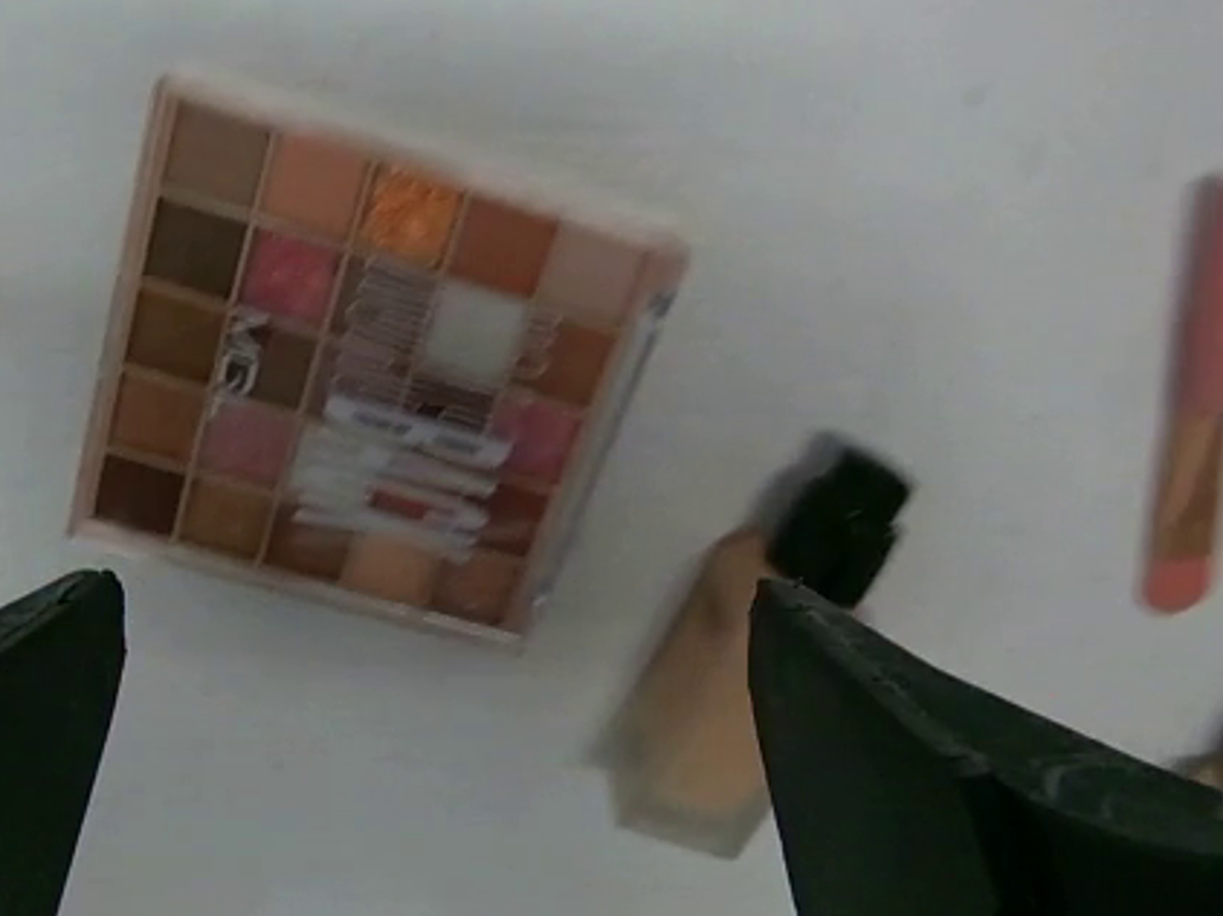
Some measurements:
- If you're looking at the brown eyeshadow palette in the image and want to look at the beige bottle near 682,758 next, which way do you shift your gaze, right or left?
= right
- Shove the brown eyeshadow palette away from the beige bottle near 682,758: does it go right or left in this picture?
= left
